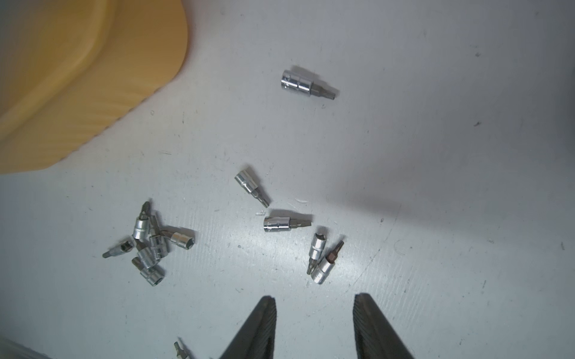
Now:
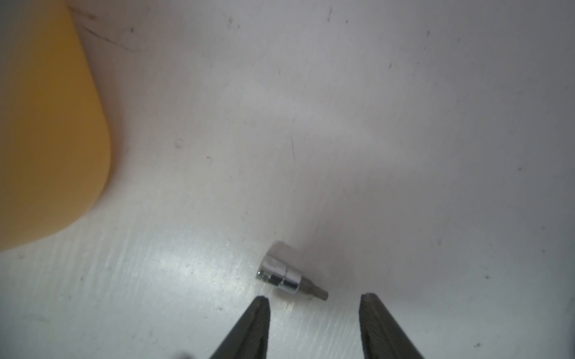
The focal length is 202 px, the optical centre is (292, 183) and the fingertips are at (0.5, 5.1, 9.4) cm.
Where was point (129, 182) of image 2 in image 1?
[200, 48]
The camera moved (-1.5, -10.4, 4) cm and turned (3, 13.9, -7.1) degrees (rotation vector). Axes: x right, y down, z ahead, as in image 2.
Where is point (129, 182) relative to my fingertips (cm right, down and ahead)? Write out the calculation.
Match in image 1: (200, 48)
Lens distortion: small
Without the rotation = (200, 48) rotated by (-3, -13.9, 7.1) degrees = (157, 31)
Disparity in y = 31 - 182 = -151 px
Pixels from centre = 31 - 183 = -152 px
Depth = (focal length · move down - pixels from centre · move ahead) / disparity = (202 · (-10.4) - (-152) · 4) / (-151) = (-2100.8 - (-608)) / (-151) = -1492.8 / (-151) = 9.9 cm
Right of the camera = (x - centre x) · depth / focal length = (129 - 292) · 9.9 / 202 = -8.0 cm
Down from the camera = (y - centre y) · depth / focal length = (182 - 183) · 9.9 / 202 = 0.0 cm
From the fingertips = (right, down, depth) - fingertips = (-8.0, 0.0, 9.9) - (0.5, 5.1, 9.4) = (-8.5, -5.1, 0.5) cm
Between the fingers? no
